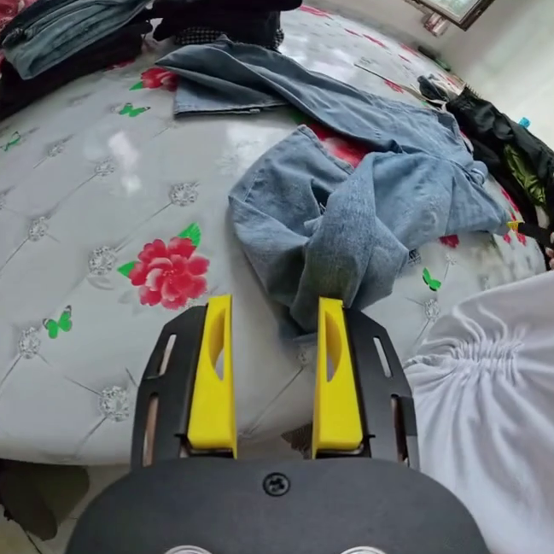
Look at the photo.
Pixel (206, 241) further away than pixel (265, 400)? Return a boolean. True
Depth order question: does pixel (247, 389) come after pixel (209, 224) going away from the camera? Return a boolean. False
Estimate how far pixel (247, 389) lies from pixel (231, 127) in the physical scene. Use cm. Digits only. 58
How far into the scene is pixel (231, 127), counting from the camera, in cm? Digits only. 53
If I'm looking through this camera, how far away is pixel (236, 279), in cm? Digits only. 39
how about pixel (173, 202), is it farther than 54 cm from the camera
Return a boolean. False
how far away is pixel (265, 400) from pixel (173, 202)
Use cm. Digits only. 39
